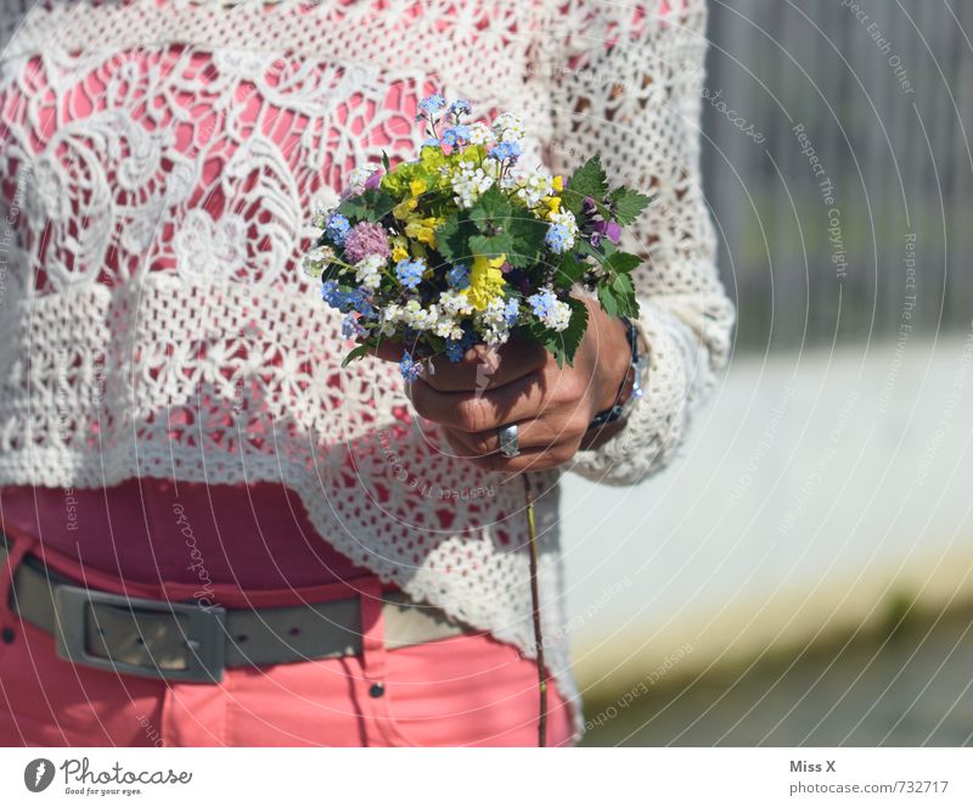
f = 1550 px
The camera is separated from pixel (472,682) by 97.0 cm.
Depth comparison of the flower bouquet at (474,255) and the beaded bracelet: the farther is the beaded bracelet.
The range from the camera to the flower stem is 95.7 cm.
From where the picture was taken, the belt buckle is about 93.0 cm away.
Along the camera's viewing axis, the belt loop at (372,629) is 93.9 cm out.
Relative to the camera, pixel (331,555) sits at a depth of 94.3 cm.
